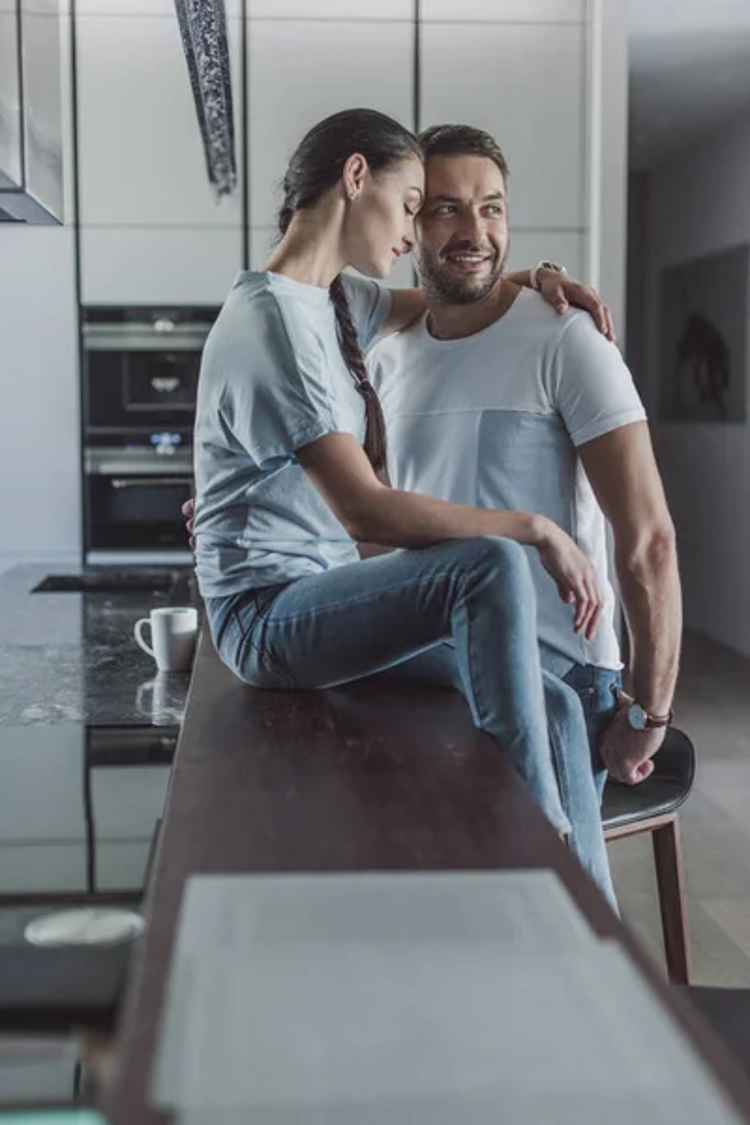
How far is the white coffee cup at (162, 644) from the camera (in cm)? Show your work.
Edges: (165, 607), (165, 673)
Real span ≈ 10.9 cm
Span in pixels = 673 - 607 = 66 px
Focal length ≈ 1500 px
Depth = focal length * real span / span in pixels = 1500 * 10.9 / 66 = 247.7 cm
